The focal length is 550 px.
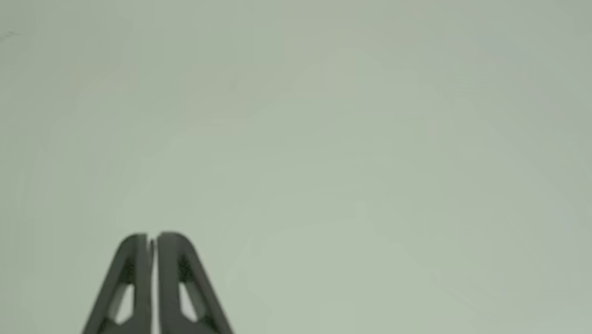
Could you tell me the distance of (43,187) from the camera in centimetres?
59.9

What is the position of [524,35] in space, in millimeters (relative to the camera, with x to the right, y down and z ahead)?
(230, -136, 664)

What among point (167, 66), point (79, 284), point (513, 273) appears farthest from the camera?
point (513, 273)

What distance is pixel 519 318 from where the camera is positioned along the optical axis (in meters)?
0.855

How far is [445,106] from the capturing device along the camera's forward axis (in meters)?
0.681

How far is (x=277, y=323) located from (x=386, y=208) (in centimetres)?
21.5

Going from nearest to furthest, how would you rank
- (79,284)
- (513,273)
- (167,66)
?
(167,66) < (79,284) < (513,273)

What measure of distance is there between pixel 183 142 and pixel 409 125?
25.6cm

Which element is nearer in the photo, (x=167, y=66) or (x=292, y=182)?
(x=167, y=66)

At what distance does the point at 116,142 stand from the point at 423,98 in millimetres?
342

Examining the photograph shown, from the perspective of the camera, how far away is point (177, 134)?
61.3cm

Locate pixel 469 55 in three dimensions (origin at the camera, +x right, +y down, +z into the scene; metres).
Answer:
(0.176, -0.116, 0.658)

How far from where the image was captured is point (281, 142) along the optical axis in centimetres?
65.1

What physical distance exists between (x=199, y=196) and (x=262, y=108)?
128 mm

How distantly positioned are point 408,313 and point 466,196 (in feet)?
0.605

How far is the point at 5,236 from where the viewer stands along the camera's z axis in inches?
24.17

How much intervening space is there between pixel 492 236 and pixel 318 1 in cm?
38.6

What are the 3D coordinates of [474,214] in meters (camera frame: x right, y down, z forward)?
(0.211, 0.061, 0.756)

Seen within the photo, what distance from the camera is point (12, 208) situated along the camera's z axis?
23.64 inches

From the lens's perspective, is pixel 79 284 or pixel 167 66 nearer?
pixel 167 66

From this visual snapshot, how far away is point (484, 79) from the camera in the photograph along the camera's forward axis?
67.6 centimetres

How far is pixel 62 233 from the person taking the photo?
631 mm
